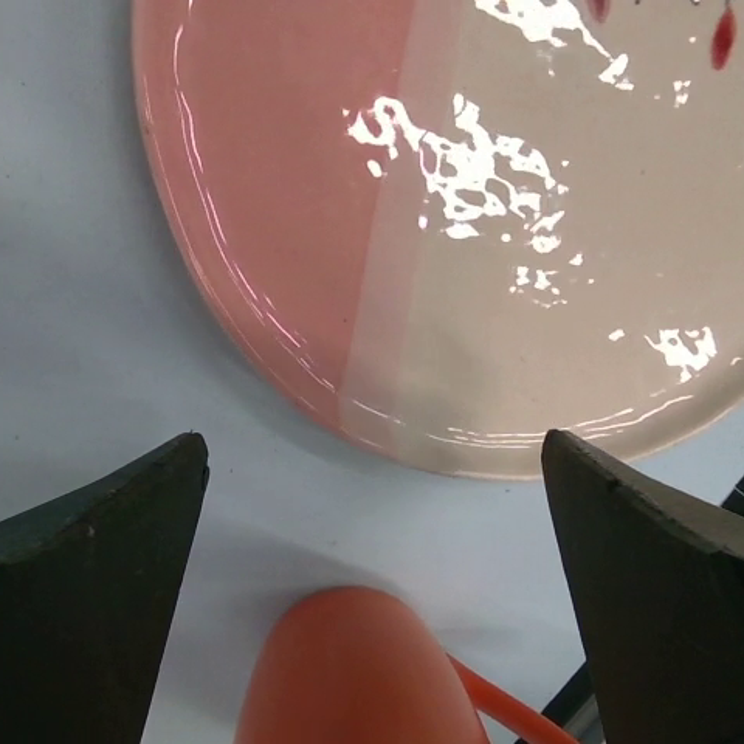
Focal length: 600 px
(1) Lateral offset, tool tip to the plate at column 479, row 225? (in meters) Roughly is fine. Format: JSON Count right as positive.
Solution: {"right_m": 0.03}
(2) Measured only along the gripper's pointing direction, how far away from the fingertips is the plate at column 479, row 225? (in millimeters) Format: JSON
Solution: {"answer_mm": 49}
